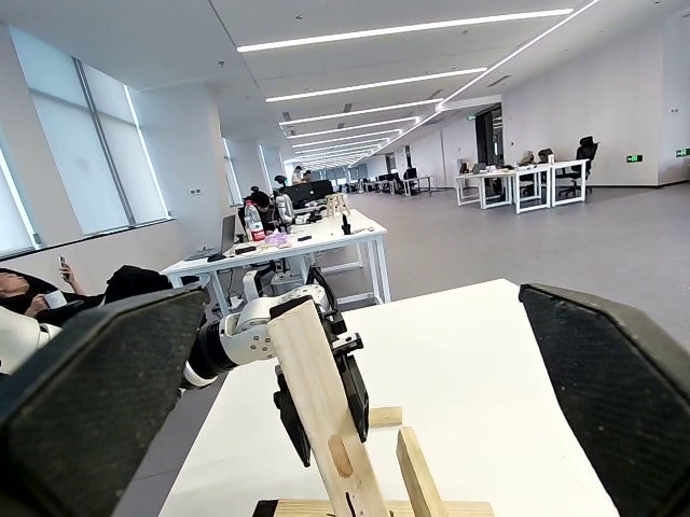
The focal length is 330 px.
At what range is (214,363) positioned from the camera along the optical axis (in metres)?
0.372

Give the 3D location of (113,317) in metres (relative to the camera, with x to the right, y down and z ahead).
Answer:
(-0.048, 0.008, 0.064)

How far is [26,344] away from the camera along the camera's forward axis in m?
0.324

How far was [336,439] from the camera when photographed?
0.808 ft

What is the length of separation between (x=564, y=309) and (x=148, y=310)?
0.094 metres

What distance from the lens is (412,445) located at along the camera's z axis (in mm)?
281

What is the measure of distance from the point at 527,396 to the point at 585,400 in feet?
1.511

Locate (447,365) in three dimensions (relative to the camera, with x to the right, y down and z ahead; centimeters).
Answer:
(15.5, 15.9, 57.1)

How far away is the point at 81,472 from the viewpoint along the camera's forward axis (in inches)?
2.16

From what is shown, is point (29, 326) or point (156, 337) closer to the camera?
point (156, 337)

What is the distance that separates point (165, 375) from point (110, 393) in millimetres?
16

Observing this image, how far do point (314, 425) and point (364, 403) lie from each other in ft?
0.163

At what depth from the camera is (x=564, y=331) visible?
0.250 ft

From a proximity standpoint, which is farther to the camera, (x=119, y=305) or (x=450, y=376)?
(x=450, y=376)

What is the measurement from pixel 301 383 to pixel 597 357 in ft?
0.648

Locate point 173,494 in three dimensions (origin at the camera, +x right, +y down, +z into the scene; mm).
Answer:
(-234, 277, 410)

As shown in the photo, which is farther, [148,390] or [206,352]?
[206,352]

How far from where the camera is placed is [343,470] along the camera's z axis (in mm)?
247

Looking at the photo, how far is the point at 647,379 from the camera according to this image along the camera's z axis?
0.178 feet

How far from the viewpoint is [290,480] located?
1.309 ft

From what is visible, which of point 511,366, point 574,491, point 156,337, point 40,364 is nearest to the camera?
point 40,364

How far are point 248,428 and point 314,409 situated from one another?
13.22 inches

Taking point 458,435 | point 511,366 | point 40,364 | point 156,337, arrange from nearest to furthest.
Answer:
point 40,364 → point 156,337 → point 458,435 → point 511,366
